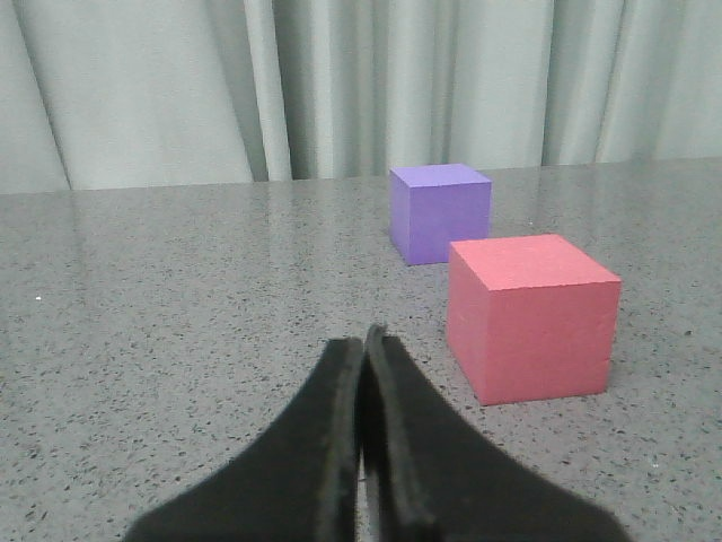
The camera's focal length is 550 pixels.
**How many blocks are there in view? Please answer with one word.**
Two

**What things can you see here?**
Cubes, a curtain, a speckled surface, gripper fingers

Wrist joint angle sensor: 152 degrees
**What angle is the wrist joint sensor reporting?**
The wrist joint sensor is reporting 152 degrees.

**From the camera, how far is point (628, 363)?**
Approximately 11.1 inches.

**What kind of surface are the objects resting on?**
They are resting on a grey, speckled surface.

